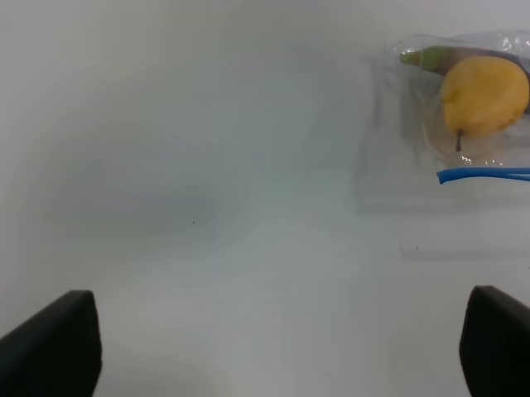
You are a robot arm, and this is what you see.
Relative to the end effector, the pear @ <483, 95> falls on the right.
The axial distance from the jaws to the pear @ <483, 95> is 0.353 m.
